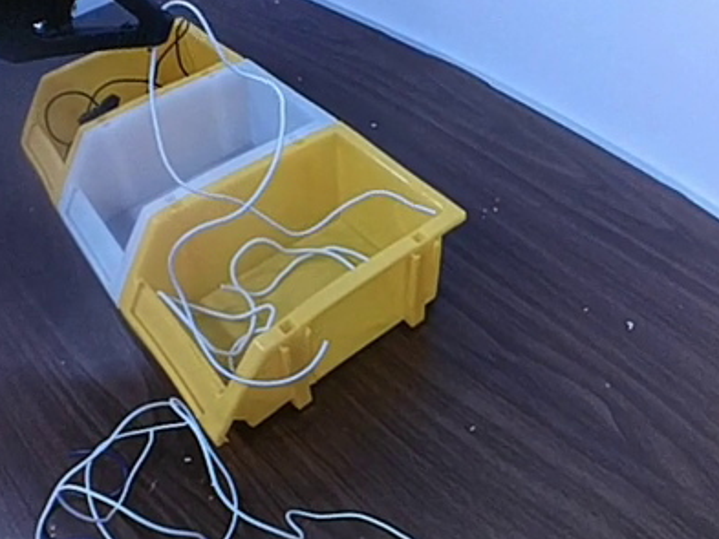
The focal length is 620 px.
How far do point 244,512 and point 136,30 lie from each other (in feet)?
0.814

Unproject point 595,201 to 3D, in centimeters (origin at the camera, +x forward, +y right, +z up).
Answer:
(47.0, 18.7, 5.6)

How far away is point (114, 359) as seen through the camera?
0.378 metres

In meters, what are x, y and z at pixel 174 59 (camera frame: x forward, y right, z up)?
(0.538, -0.174, 0.193)

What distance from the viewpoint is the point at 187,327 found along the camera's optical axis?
33.9 centimetres

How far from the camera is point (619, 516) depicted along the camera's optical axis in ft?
0.973

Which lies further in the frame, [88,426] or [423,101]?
[423,101]

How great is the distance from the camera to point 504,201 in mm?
469

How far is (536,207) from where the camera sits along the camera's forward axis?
1.524 feet

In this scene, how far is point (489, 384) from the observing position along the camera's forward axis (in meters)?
0.359

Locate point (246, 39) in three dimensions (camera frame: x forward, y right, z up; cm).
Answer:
(66.4, -13.3, 25.8)

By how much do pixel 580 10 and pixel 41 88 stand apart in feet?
1.566

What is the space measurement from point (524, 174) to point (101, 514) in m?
0.396

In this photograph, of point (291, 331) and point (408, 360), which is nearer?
point (291, 331)

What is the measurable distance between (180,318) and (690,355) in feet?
1.057

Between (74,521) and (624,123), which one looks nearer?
(74,521)

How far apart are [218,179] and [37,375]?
17.5cm

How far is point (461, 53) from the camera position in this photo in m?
0.636

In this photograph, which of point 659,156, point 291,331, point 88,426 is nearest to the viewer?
point 291,331

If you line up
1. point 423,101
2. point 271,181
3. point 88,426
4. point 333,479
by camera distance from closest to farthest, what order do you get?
point 333,479 → point 88,426 → point 271,181 → point 423,101

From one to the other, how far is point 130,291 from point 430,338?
187mm

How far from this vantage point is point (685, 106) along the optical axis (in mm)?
467

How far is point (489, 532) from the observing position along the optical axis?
0.973 ft
